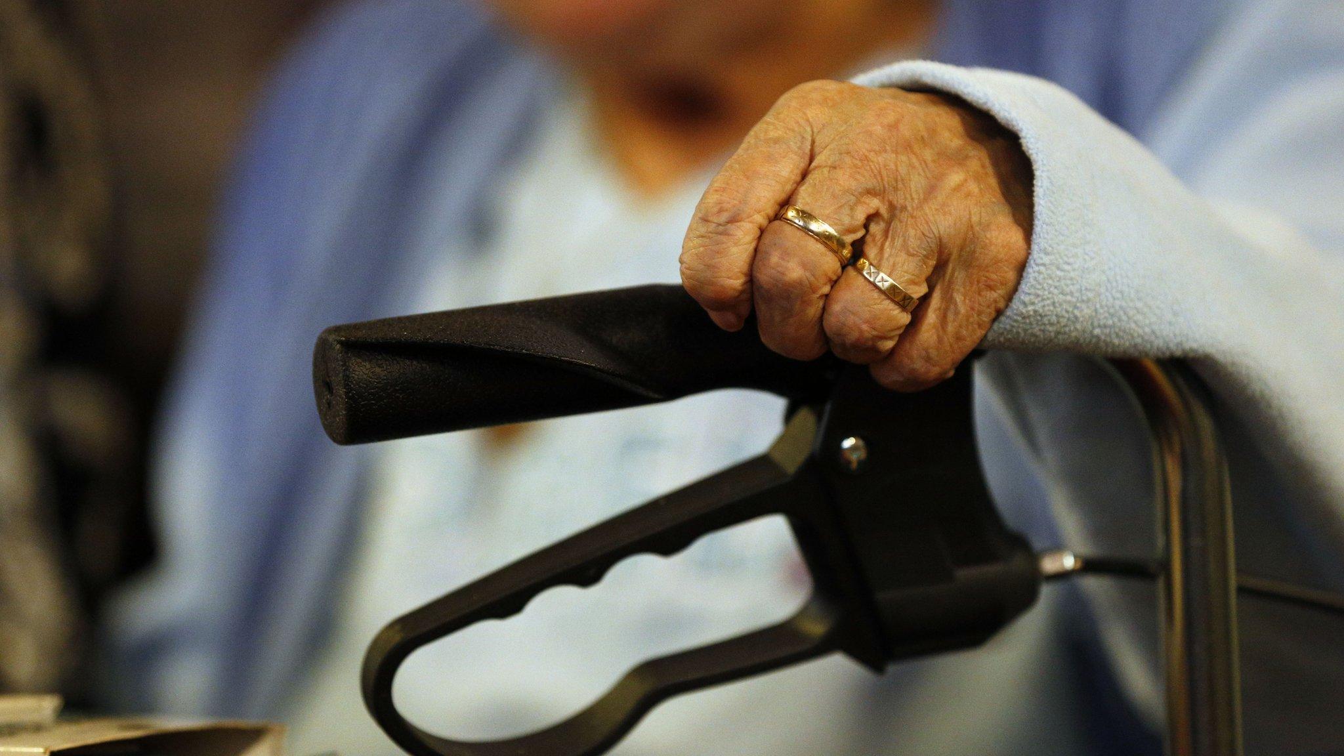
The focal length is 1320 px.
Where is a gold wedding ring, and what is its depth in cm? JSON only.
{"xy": [818, 231], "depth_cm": 29.3}
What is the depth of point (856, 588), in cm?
34.4
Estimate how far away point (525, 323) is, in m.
0.300
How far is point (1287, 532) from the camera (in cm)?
40.3
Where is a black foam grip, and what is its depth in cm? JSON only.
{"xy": [539, 362], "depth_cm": 30.1}
